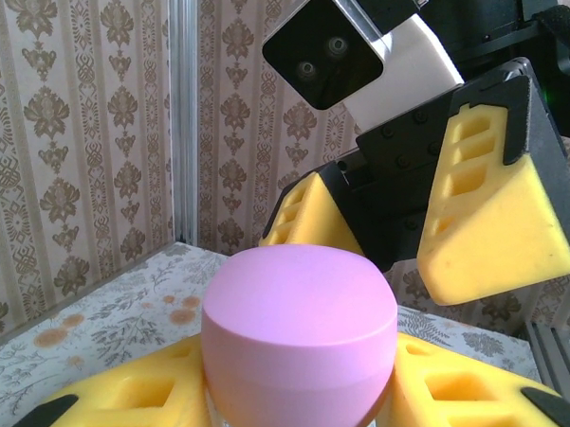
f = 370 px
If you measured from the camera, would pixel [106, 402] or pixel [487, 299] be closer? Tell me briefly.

I'd say pixel [106, 402].

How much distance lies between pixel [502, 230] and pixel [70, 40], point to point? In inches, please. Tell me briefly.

25.1 inches

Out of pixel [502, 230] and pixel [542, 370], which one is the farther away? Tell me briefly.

Pixel [542, 370] is the farther one.

